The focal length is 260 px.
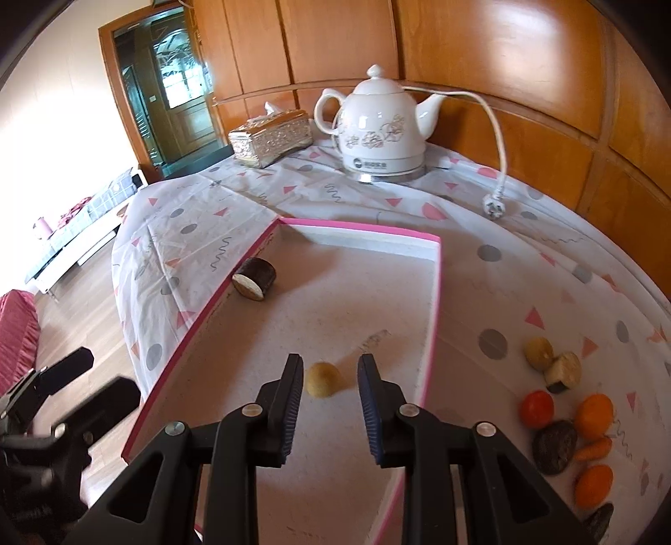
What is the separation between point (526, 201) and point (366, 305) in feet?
1.079

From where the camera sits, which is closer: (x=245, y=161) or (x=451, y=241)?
(x=451, y=241)

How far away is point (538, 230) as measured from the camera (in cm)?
26.6

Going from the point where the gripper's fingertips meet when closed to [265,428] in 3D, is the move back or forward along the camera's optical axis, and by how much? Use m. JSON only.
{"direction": "back", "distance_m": 0.057}

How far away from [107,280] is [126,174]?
2.926 feet

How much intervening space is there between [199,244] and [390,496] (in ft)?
1.205

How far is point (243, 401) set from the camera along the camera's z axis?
0.177 meters

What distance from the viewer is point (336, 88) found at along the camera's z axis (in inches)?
19.08

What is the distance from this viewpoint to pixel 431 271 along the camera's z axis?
23.6 cm

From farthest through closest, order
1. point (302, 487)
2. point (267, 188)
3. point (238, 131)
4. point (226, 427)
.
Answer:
point (238, 131), point (267, 188), point (302, 487), point (226, 427)

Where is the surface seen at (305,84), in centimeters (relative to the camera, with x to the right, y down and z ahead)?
(-6.6, -57.3, 54.1)

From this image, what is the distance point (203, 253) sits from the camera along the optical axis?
1.048ft

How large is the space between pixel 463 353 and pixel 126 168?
2729mm

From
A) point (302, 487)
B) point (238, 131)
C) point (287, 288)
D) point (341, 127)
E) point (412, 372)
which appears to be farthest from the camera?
point (238, 131)

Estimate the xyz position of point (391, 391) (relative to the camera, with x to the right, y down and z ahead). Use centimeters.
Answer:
(2.2, 3.5, 8.5)

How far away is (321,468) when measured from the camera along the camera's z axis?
0.140 metres

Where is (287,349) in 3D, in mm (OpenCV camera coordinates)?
(-34, 46, 204)

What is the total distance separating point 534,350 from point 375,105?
364 mm

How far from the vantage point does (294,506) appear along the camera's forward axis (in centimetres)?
12.3

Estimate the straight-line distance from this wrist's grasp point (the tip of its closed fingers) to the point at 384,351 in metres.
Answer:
0.076

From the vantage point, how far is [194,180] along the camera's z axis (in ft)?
1.798

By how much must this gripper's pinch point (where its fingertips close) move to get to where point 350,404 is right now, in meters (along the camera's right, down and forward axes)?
(0.013, 0.042, 0.039)

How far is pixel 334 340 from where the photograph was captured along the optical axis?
20.4cm

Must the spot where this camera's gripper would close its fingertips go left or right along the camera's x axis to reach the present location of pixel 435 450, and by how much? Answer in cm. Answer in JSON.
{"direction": "right", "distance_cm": 2.7}

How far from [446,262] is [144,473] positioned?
0.279 metres

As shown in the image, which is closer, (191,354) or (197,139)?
(191,354)
